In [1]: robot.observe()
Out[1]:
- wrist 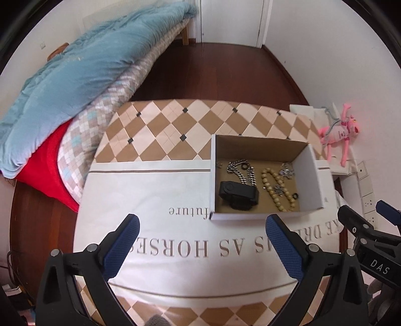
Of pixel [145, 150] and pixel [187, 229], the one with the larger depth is pixel [145, 150].
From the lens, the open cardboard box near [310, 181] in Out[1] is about twenty-two centimetres away.
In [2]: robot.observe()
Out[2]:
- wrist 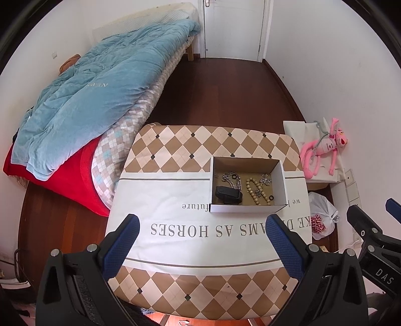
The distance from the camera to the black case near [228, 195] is thirty-four centimetres.
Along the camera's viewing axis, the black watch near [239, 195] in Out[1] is twenty-one centimetres out.
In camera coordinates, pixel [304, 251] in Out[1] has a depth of six centimetres.
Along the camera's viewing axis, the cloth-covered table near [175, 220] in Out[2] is thirty-seven centimetres out.
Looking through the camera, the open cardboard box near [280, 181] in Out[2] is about thirty-five centimetres away.
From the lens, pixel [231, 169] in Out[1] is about twenty-eight centimetres away.
